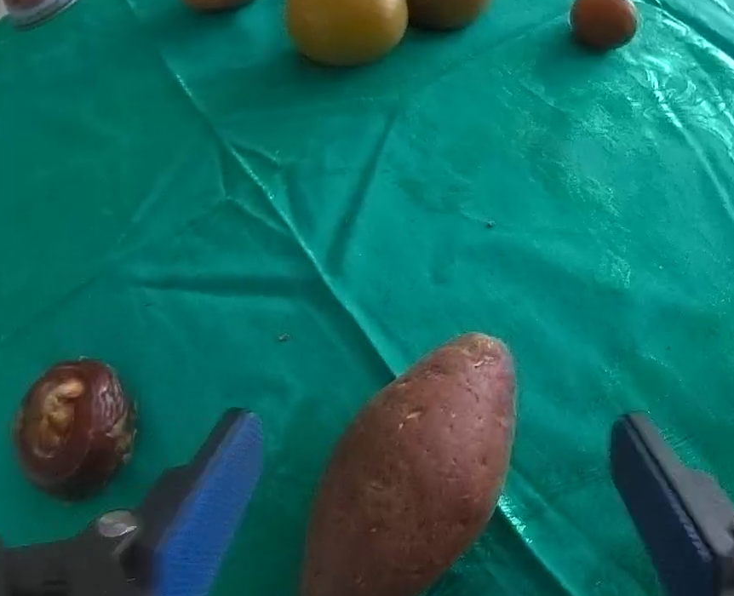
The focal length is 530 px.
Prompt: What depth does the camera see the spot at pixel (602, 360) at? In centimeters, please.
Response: about 14.3 cm

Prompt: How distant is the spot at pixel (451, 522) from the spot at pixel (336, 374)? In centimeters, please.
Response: about 6.1 cm

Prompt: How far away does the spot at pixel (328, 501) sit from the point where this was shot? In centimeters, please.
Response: about 10.6 cm

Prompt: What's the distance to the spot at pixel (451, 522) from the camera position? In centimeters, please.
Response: about 9.9 cm

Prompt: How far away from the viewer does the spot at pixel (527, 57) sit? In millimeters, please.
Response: about 207 mm

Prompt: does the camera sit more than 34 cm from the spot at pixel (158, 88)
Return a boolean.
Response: false

